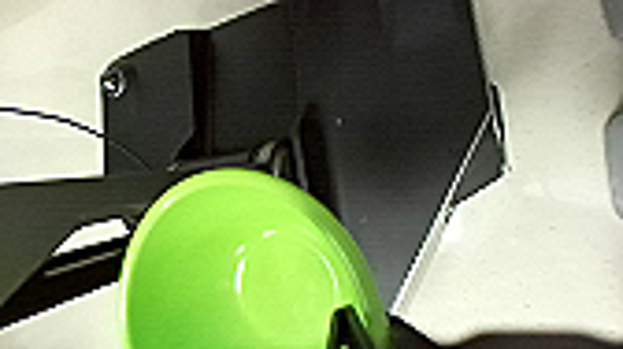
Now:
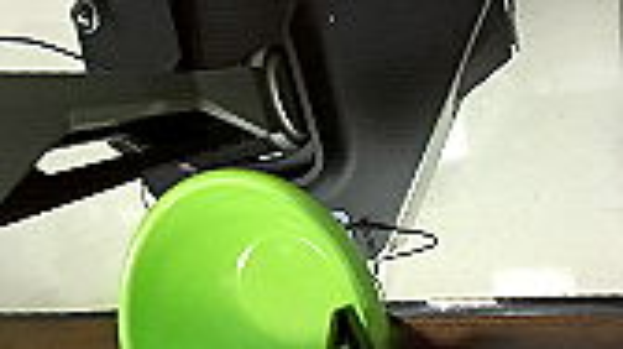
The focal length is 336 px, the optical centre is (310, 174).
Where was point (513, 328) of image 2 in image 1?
out of view
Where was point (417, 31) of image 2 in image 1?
[416, 145]
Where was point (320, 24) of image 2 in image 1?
[327, 126]
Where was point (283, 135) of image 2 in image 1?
hidden
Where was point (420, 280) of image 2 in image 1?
out of view
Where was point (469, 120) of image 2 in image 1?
[462, 220]
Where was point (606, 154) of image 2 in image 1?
[597, 272]
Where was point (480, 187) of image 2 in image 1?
[471, 289]
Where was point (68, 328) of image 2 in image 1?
out of view
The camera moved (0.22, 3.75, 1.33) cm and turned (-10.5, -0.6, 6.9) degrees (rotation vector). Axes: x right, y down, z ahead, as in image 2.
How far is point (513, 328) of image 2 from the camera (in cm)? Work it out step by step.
Match in image 1: out of view, so can't triangulate
Depth by eye ≈ 71.1 cm
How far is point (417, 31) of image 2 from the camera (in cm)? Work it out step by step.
Match in image 1: (416, 145)
Lens distortion: small
Without the rotation = (416, 145) rotated by (10.5, 0.6, -6.9) degrees = (416, 68)
Parallax in y = 68 − 31 = 37 px
Pixels from centre = 68 − 174 = -106 px
Depth = (focal length × move down − pixels from centre × move ahead) ÷ parallax = (336 × 3.75 − (-106) × 1.33) ÷ 37 = (1260 − (-140.98)) ÷ 37 = 1400.98 ÷ 37 = 37.9 cm
